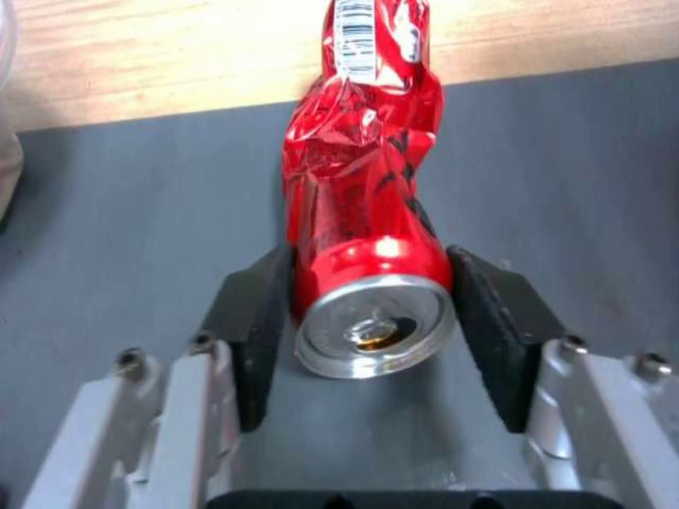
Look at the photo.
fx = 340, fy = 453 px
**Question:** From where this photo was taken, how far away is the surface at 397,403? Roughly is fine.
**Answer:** About 13 centimeters

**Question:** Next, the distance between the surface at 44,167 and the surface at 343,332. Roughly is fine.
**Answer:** About 19 centimeters

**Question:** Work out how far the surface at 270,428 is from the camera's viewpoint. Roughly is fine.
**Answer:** About 13 centimeters

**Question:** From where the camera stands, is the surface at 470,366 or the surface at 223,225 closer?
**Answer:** The surface at 470,366

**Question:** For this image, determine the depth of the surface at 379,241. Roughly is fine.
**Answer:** About 10 centimeters

